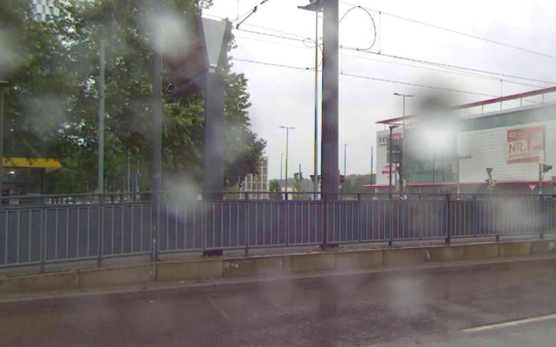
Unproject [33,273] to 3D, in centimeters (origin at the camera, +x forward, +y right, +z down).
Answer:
(701, -302, 119)

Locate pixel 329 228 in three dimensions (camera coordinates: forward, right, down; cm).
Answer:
(928, 88, 91)

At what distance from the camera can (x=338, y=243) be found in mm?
9482

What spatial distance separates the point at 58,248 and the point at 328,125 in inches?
190

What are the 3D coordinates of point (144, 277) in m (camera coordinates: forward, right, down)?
(7.69, -1.83, 1.38)

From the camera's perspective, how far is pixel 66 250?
7383 mm

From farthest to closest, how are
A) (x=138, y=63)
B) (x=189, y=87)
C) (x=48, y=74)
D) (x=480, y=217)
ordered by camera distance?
(x=138, y=63) > (x=48, y=74) > (x=480, y=217) > (x=189, y=87)

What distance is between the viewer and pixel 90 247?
24.6 ft

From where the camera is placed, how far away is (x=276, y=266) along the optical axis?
340 inches

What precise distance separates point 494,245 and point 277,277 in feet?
17.3

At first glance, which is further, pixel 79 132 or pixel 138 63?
pixel 138 63

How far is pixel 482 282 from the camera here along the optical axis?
10778 mm

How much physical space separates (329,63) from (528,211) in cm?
566

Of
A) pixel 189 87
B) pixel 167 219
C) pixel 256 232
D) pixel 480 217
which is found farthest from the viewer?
pixel 480 217

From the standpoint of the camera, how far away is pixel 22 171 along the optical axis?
53.3 m

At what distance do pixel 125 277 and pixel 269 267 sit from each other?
216 cm

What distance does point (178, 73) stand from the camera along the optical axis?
9.47m

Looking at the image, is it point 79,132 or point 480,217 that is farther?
point 79,132

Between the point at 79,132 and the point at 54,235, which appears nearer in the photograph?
the point at 54,235

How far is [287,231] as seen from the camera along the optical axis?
8868 mm

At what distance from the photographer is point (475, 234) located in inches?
451

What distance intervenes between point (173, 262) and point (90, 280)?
1120 millimetres

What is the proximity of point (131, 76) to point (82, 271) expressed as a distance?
1171 inches
